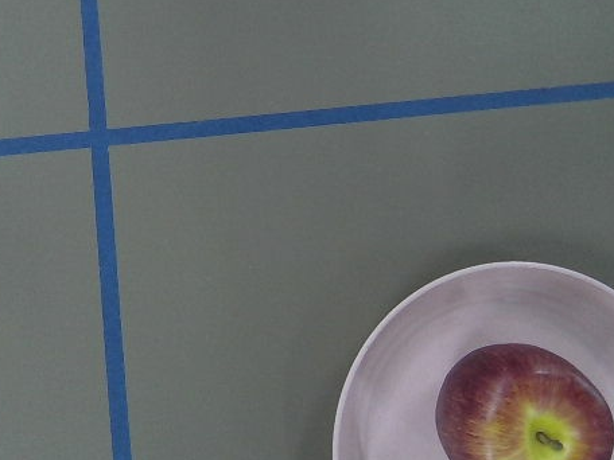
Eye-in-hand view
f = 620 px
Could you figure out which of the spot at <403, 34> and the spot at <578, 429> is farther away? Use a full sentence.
From the camera's viewpoint, the farther of the spot at <403, 34> and the spot at <578, 429> is the spot at <403, 34>.

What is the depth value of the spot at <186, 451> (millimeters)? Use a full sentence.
The z-distance from the camera to the spot at <186, 451> is 356 millimetres.

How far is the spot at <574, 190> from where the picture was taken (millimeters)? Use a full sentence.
The camera is separated from the spot at <574, 190> by 385 millimetres.

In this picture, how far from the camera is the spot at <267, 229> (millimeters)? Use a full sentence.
Relative to the camera, the spot at <267, 229> sits at a depth of 371 millimetres.

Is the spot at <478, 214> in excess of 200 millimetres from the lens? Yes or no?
Yes.

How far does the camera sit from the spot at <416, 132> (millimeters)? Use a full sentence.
The photo places the spot at <416, 132> at a depth of 383 millimetres.

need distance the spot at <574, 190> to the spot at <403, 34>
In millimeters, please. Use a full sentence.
Measured in 3D, the distance from the spot at <574, 190> to the spot at <403, 34> is 141 millimetres.

